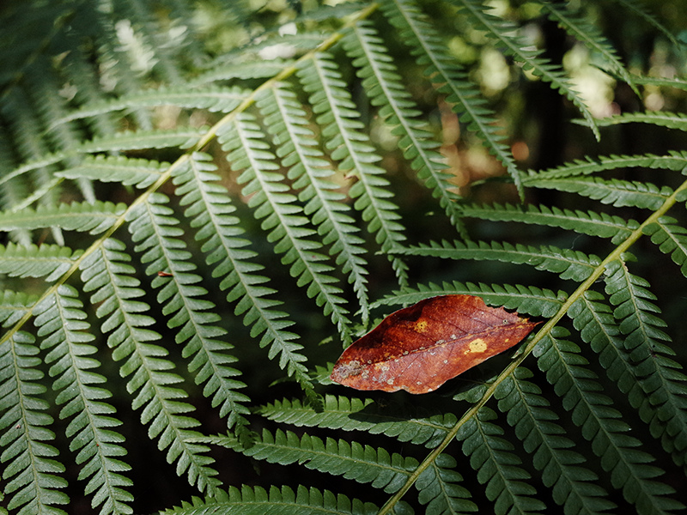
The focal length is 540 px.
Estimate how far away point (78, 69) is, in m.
0.30
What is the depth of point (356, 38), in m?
0.26
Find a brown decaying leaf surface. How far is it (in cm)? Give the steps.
Pixel: (428, 343)
Opposite edges: (331, 376), (537, 323)
Size in the image = √((537 - 331)² + (376 - 323)²) = 213 px
Physical size ≈ 8.1 cm
Distance = focal length × physical size / size in the image = 540 × 8.1 / 213 = 20.5 cm
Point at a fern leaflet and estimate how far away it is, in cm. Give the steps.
Pixel: (145, 360)
Opposite edges: (97, 252), (202, 489)
Size in the image = √((202 - 97)² + (489 - 252)²) = 259 px
Physical size ≈ 10.2 cm
Distance = focal length × physical size / size in the image = 540 × 10.2 / 259 = 21.3 cm
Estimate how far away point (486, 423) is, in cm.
19.4
